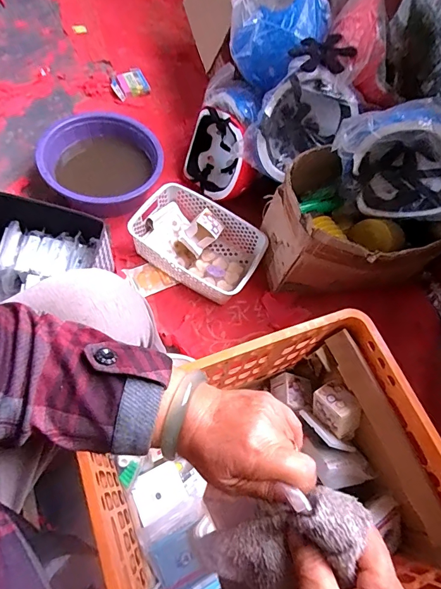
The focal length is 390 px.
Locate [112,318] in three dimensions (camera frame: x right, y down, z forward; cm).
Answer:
(-10.6, 2.4, 37.5)

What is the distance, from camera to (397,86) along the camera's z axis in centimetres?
93.5

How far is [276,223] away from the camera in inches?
33.97

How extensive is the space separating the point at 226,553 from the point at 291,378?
495mm

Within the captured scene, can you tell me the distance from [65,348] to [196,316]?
595 millimetres

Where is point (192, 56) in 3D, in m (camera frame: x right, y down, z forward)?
(-0.092, -0.779, 1.265)

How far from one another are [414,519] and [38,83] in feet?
4.794

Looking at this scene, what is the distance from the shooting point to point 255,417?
0.279 meters

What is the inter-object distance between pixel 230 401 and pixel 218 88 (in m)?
0.871

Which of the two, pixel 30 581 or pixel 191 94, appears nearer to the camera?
pixel 30 581

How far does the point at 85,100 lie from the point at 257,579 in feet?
4.278

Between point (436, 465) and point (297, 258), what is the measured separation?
1.388ft

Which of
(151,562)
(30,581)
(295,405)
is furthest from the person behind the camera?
(295,405)

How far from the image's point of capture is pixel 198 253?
36.91 inches

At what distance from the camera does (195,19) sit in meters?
1.129

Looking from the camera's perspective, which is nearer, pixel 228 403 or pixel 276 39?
pixel 228 403

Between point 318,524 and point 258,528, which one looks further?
point 258,528

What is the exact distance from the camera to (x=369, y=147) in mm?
725

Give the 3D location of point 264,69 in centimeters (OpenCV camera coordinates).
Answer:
(9.6, -49.8, 86.0)

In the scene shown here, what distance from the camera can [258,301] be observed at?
0.933 m

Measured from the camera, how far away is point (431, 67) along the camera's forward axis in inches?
33.73

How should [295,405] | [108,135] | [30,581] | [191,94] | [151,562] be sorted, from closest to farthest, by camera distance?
[30,581]
[151,562]
[295,405]
[108,135]
[191,94]

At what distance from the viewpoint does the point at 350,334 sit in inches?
24.99
